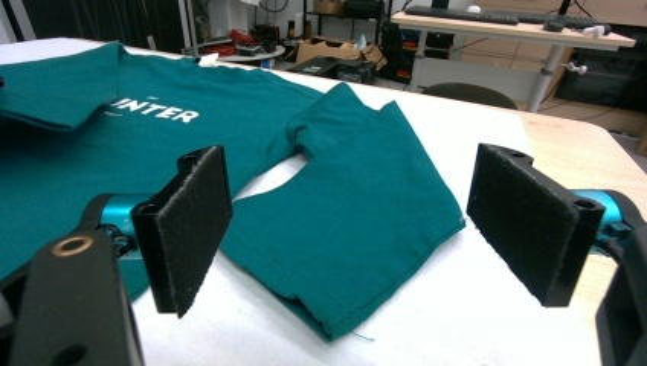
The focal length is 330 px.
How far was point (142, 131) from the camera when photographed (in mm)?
287

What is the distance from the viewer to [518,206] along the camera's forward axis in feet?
0.29

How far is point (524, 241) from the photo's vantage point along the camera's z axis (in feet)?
0.29

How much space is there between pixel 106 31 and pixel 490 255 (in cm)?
200.8

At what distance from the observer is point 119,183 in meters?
0.22

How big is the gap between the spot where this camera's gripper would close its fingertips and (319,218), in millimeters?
95

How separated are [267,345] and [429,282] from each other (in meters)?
0.09

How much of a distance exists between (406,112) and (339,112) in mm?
86

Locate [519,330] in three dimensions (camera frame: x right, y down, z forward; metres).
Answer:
(0.088, 0.066, 0.148)

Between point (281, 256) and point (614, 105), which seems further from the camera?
point (614, 105)

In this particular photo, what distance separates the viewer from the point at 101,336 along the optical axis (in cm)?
4.4

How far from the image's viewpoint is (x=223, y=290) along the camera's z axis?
0.16 meters

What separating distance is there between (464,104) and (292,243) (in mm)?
316

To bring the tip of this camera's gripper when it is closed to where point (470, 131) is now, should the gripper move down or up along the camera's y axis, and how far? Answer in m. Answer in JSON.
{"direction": "up", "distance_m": 0.058}

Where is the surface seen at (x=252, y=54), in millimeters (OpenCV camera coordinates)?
(-441, -804, 2071)

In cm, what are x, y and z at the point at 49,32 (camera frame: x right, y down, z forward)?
(-115.3, -63.2, 139.0)

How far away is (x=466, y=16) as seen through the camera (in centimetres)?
123.8

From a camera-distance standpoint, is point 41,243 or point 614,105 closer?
point 41,243

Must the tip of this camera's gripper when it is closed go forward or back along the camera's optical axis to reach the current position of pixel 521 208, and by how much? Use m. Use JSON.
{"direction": "back", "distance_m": 0.025}

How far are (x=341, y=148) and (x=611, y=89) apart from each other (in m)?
2.15

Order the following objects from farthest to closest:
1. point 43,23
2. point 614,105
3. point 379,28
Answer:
point 379,28, point 614,105, point 43,23

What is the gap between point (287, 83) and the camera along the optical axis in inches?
16.74

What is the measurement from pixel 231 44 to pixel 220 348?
87.39 inches

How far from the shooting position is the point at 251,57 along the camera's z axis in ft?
6.70

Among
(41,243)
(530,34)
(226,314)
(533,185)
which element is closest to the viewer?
(533,185)

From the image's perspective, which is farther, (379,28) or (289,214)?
(379,28)

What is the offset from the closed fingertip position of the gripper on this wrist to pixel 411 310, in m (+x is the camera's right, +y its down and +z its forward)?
(0.032, 0.053, 0.042)
